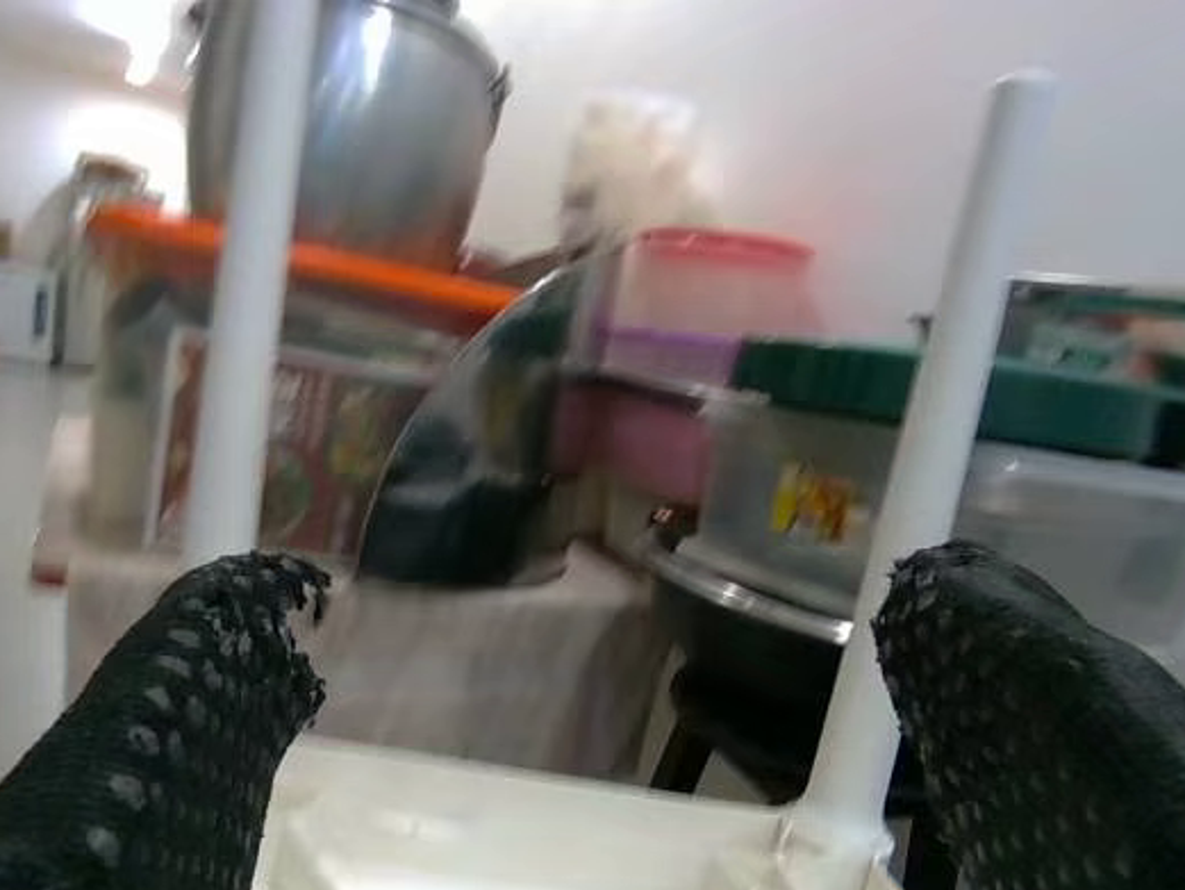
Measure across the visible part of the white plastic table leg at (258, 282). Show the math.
Physical span ≈ 2.9 cm
Endpoints: (220, 278), (285, 285)
Span in the image = sqrt((285 - 220)^2 + (285 - 278)^2) = 65 px
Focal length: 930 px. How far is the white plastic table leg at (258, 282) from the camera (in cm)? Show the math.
Depth = focal length * physical span / span in the image = 930 * 2.9 / 65 = 41.5 cm
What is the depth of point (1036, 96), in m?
0.399
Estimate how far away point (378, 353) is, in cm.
82.0
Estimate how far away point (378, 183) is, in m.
0.836
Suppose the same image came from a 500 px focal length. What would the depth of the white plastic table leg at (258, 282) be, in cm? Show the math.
Depth = focal length * physical span / span in the image = 500 * 2.9 / 65 = 22.3 cm
